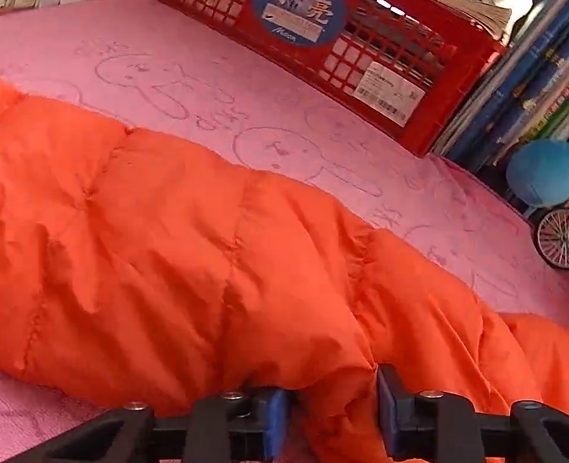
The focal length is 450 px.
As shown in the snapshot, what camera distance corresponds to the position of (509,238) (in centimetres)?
36.7

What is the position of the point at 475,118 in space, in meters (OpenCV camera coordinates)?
(0.179, -0.111, 0.390)

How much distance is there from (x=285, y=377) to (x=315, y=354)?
10 millimetres

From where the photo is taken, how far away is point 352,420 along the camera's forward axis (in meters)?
0.123

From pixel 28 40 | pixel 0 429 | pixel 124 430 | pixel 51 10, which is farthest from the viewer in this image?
pixel 51 10

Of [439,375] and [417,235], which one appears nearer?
[439,375]

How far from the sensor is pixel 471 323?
0.485 ft

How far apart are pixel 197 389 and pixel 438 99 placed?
0.347 meters

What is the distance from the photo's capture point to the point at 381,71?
1.279 feet

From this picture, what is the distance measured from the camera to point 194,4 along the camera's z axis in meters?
0.432

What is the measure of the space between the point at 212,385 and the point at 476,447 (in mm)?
76

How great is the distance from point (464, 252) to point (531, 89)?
0.595 feet

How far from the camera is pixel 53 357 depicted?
0.115 metres

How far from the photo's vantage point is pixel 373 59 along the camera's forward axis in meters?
0.390

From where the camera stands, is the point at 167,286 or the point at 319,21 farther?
the point at 319,21

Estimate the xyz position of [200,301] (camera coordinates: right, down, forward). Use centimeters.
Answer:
(-2.3, 1.9, 12.0)

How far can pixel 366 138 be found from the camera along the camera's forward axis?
382mm

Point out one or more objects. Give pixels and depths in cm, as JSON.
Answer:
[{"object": "red crate", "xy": [339, 32], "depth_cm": 39.3}]
